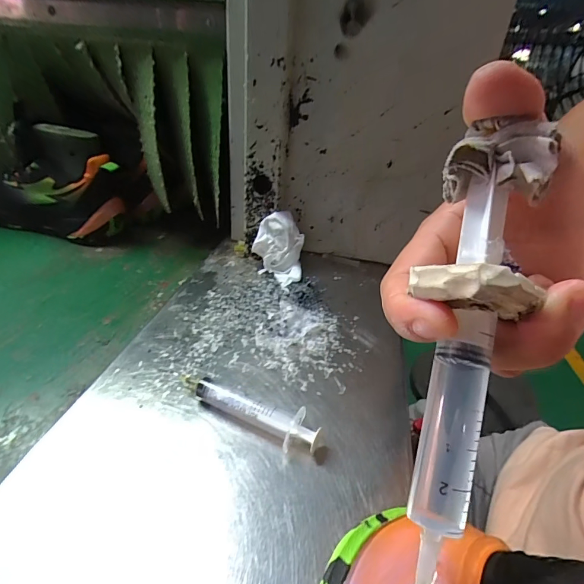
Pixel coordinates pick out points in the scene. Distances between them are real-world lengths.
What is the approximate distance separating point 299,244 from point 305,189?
2.77 inches

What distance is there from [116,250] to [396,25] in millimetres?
419

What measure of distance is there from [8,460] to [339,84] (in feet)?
1.407

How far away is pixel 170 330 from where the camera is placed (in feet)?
1.099

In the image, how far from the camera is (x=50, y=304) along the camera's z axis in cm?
39.5

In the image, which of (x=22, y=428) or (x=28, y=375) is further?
(x=28, y=375)

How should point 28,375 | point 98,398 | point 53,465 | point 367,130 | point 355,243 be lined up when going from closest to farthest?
1. point 53,465
2. point 98,398
3. point 28,375
4. point 367,130
5. point 355,243

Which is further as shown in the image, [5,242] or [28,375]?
[5,242]

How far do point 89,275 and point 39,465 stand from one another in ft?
0.898

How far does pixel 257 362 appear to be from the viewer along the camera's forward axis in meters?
0.309

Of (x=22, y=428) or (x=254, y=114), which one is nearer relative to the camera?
(x=22, y=428)

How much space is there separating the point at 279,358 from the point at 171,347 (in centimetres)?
9.3

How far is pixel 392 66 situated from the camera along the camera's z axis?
367 mm

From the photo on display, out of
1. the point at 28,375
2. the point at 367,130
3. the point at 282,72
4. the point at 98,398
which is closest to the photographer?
the point at 98,398

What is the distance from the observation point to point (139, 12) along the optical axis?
0.369m

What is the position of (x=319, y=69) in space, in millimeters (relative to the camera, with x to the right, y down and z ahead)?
(28, -228, 375)

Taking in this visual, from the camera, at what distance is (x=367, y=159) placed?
0.414 meters

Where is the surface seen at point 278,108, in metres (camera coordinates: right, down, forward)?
(-0.014, -0.182, 0.364)

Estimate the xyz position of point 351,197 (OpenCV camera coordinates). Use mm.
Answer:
(71, -113, 438)

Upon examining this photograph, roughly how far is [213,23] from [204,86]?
2.37 inches

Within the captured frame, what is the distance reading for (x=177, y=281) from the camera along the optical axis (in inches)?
17.69

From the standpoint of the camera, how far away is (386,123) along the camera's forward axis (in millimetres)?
392

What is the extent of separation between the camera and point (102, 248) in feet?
1.635
